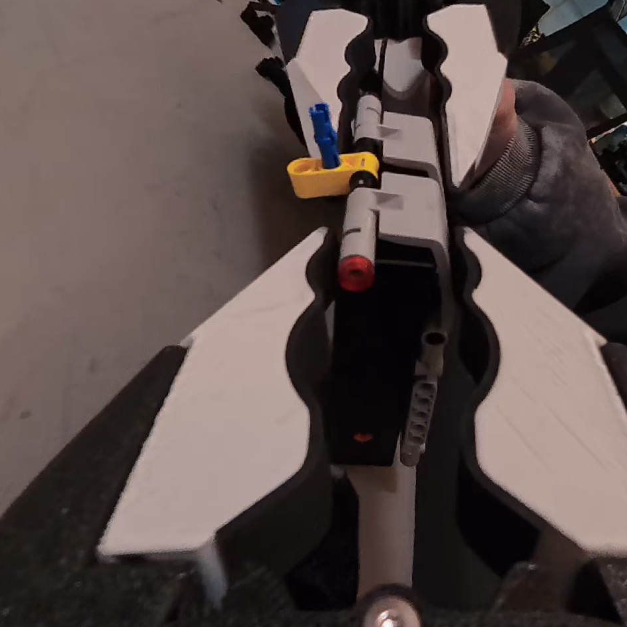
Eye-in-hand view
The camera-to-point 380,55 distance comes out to 0.23 meters.
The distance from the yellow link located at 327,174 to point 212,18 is 0.23 meters.
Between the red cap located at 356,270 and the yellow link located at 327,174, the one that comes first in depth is the red cap.
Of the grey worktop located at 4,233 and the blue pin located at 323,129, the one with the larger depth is the grey worktop.
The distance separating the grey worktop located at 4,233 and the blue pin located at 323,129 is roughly 0.09 meters.
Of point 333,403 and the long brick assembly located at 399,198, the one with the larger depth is point 333,403.
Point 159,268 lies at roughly 0.19 meters from the camera.
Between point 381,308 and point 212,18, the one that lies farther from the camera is point 212,18.
